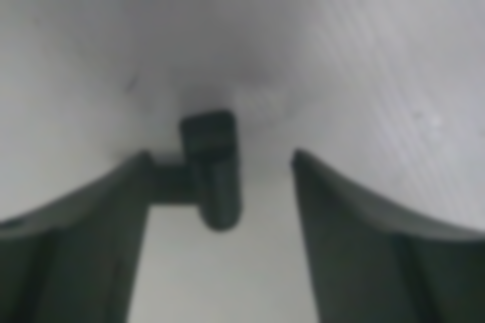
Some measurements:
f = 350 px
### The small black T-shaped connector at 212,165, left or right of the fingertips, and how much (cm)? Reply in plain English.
In the left-right direction, the small black T-shaped connector at 212,165 is displaced from the claw by 0.5 cm to the left.

